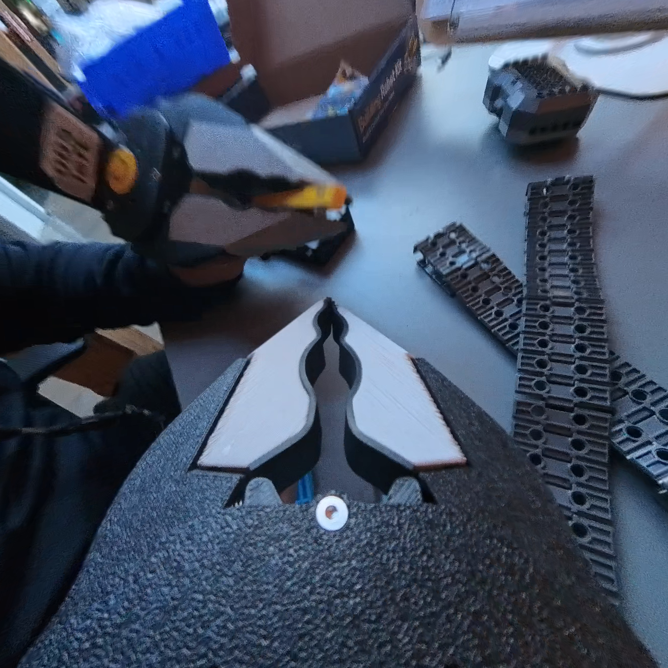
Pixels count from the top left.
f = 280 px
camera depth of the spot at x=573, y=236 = 189 millimetres
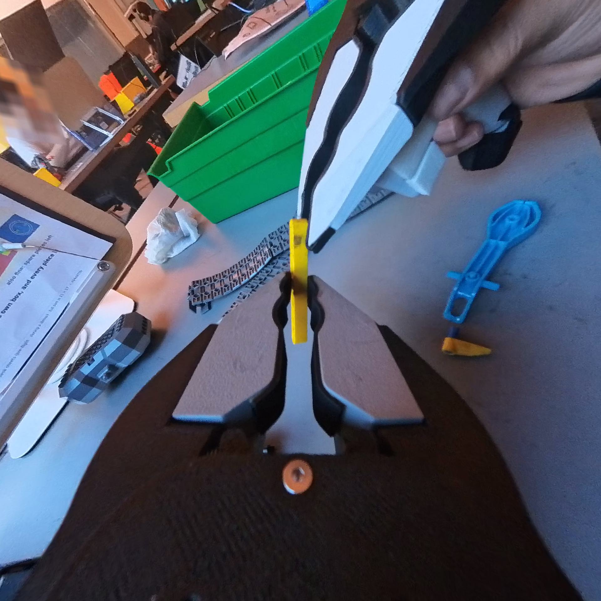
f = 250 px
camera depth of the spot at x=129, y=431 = 61 millimetres
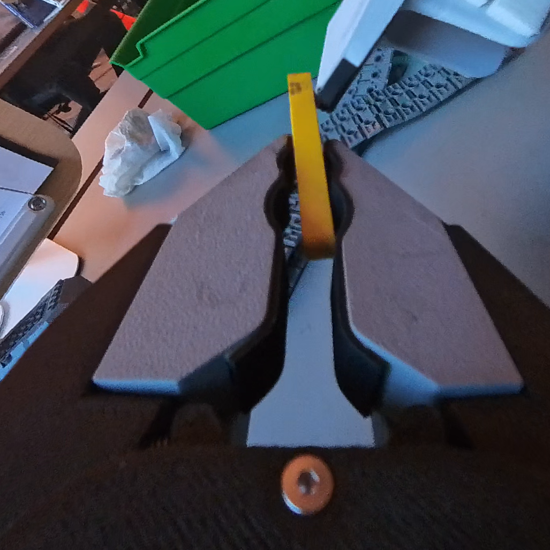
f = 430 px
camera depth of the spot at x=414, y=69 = 262 millimetres
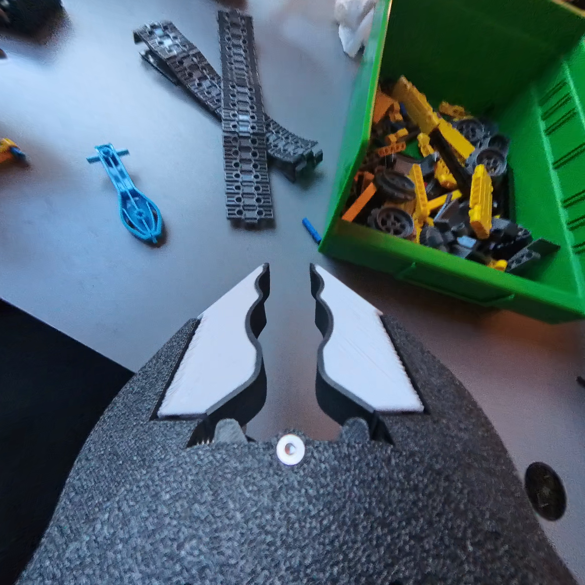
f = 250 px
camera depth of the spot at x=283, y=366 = 171 millimetres
